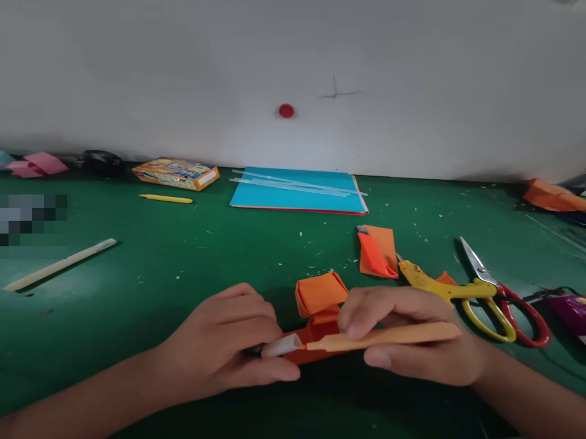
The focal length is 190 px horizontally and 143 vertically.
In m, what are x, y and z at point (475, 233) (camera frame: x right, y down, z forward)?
(0.409, 0.042, 0.401)

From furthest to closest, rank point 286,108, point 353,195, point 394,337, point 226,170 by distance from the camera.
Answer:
point 226,170
point 353,195
point 286,108
point 394,337

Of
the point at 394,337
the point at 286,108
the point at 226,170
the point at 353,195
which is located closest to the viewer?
the point at 394,337

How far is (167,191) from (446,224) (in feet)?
2.13

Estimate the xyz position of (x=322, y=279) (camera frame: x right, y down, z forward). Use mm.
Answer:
(38, 101, 242)

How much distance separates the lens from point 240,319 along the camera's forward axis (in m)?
0.15

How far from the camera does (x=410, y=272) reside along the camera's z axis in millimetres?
300

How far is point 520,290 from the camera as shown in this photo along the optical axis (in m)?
0.30

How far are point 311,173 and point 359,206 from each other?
201 millimetres

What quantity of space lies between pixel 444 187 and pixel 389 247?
0.39 metres

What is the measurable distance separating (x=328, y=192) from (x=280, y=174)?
0.15 m

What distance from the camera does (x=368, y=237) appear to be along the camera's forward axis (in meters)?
0.37

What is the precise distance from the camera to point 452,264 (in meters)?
0.33

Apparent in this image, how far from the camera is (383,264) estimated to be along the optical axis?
31.2 cm

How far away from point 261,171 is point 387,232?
1.272 feet

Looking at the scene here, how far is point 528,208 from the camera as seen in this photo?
1.603ft

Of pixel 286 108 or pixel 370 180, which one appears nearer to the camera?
pixel 286 108

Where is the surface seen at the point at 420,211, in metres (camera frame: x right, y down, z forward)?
(0.314, -0.026, 0.453)

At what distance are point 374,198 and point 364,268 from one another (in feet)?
0.86

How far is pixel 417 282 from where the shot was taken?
28.5 centimetres

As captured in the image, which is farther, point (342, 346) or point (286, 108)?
point (286, 108)

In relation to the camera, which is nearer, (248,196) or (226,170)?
(248,196)

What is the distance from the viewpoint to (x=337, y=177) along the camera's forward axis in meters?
0.55
